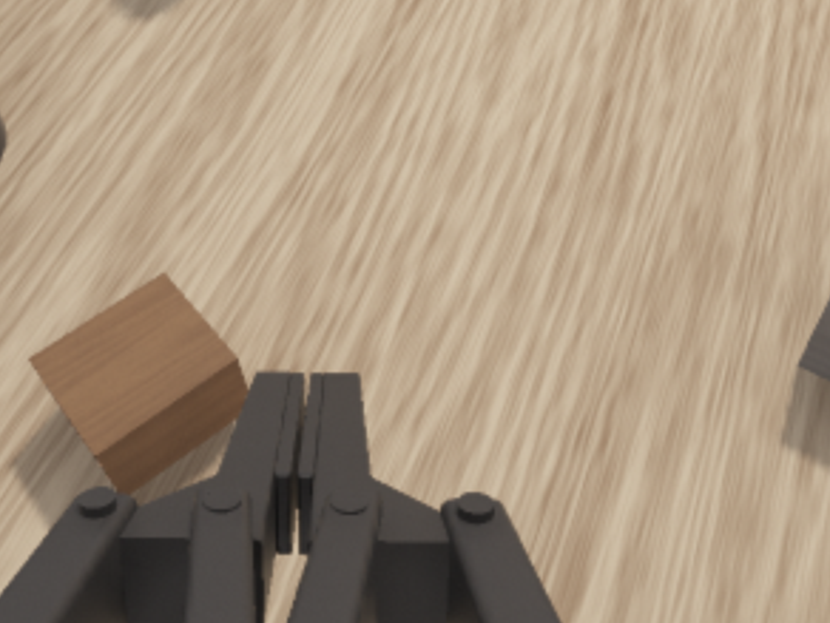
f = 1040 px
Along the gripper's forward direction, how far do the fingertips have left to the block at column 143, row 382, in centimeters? 3.1
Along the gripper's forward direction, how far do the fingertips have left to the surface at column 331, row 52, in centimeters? 13.5
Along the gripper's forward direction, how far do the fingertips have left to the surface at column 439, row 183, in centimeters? 9.3
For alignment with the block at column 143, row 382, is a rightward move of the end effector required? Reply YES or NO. NO.
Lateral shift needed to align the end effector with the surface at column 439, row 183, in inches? 1.0 right
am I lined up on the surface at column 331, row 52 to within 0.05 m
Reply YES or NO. YES.
